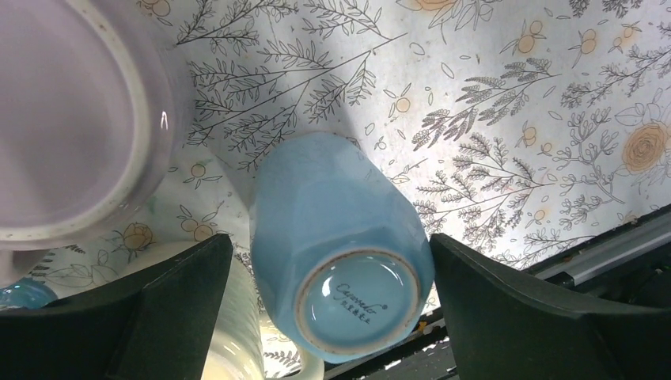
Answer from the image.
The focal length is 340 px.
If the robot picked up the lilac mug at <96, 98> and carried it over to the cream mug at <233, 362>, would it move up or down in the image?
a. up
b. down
b
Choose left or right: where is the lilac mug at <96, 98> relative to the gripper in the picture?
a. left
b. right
a
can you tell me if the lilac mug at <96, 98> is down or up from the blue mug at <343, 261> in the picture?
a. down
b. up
b
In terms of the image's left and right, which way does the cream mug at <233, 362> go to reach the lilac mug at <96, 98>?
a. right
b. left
b
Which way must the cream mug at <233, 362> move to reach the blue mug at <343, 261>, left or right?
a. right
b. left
a
